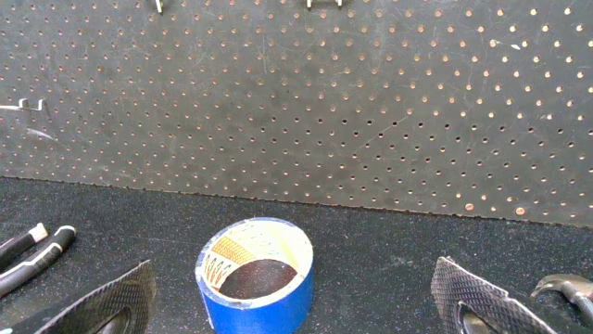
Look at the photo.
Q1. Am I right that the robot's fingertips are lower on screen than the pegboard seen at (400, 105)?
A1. yes

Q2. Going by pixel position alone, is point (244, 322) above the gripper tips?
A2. no

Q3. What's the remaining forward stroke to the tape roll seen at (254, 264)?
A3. around 0.133 m

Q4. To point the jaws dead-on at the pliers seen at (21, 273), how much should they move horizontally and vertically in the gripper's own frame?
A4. 0.256 m to the left / 0.143 m down

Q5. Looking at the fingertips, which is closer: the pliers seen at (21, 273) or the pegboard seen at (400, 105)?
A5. the pegboard

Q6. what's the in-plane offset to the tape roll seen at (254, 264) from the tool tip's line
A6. 0.041 m to the left / 0.138 m down

